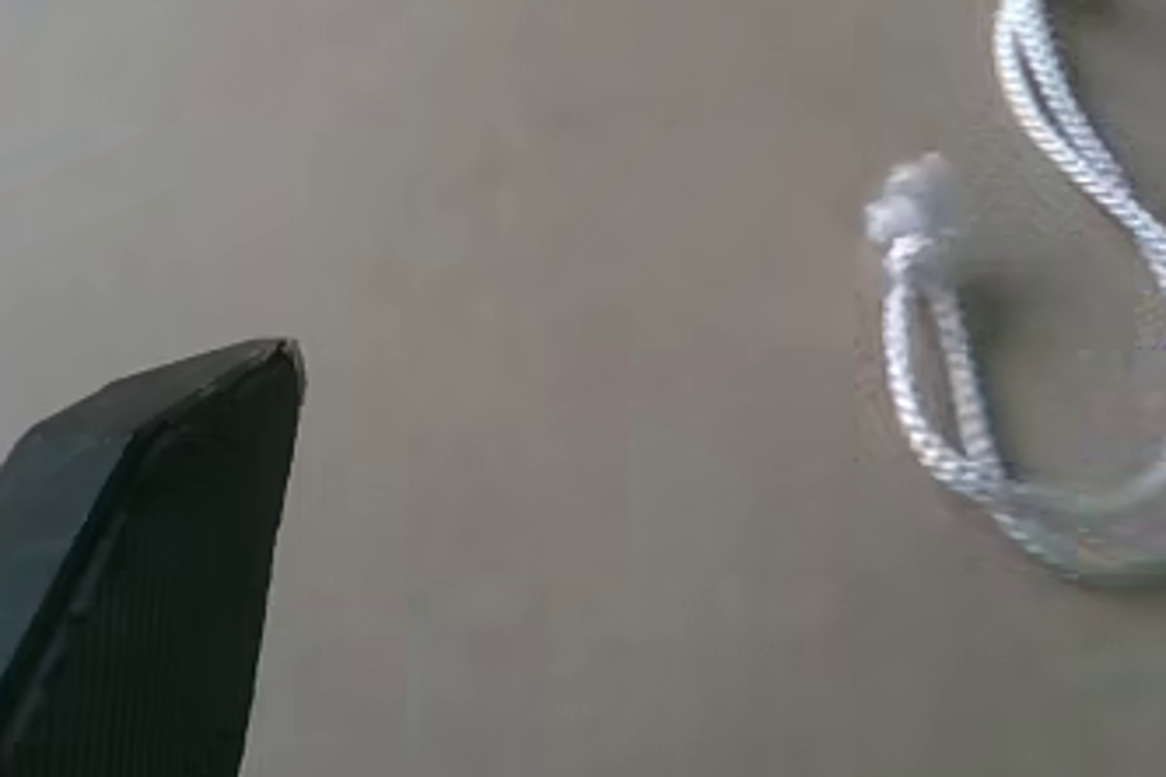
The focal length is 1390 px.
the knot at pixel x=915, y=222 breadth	1 cm.
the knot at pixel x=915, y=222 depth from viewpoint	14 cm.
